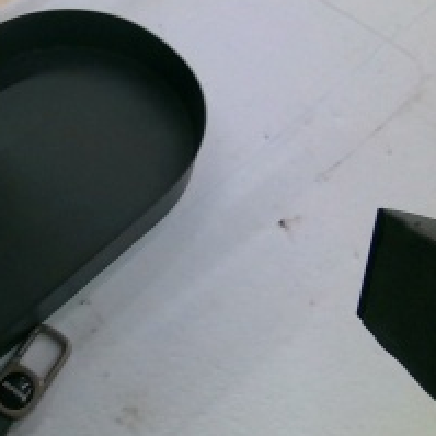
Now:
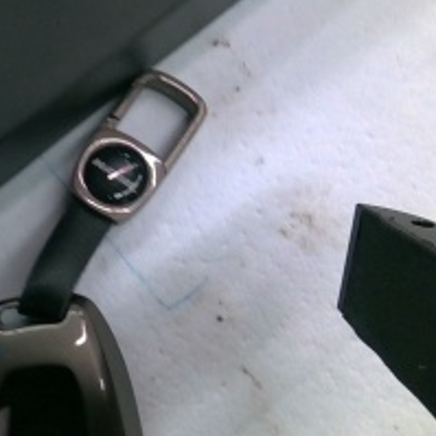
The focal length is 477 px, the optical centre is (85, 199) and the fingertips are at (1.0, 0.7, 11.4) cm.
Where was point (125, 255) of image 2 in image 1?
out of view
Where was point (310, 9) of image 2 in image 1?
[139, 277]
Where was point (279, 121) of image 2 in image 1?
[118, 350]
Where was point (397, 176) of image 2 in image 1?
[190, 381]
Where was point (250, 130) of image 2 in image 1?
[101, 356]
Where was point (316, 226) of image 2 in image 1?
[139, 416]
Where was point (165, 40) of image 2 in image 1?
[52, 304]
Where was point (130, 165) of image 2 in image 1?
[24, 384]
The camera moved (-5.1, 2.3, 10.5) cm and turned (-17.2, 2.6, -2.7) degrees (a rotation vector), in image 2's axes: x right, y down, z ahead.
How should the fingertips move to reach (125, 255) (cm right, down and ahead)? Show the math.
In image 1: out of view, so can't triangulate
Estimated depth: about 12.2 cm
Right of the camera = (x - centre x) * depth / focal length = (125 - 85) * 12.2 / 477 = 1.0 cm
Down from the camera = (y - centre y) * depth / focal length = (255 - 199) * 12.2 / 477 = 1.4 cm
From the fingertips = (right, down, depth) - fingertips = (1.0, 1.4, 12.2) - (1.0, 0.7, 11.4) = (0.0, 0.7, 0.8) cm
Between the fingers? maybe
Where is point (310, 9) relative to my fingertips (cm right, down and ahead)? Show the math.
In image 1: (139, 277)
Lens distortion: small
With the camera's turn undone = (139, 277) rotated by (17.2, -2.6, 2.7) degrees = (117, 135)
Disparity in x = 117 - 310 = -193 px
Pixels from centre = 117 - 85 = 32 px
Depth = (focal length * move right - pixels from centre * move ahead) / disparity = (477 * (-5.1) - 32 * 10.5) / (-193) = (-2432.7 - 336) / (-193) = -2768.7 / (-193) = 14.3 cm
Right of the camera = (x - centre x) * depth / focal length = (310 - 85) * 14.3 / 477 = 6.7 cm
Down from the camera = (y - centre y) * depth / focal length = (9 - 199) * 14.3 / 477 = -5.7 cm
From the fingertips = (right, down, depth) - fingertips = (6.7, -5.7, 14.3) - (1.0, 0.7, 11.4) = (5.7, -6.4, 2.9) cm
Between the fingers? no
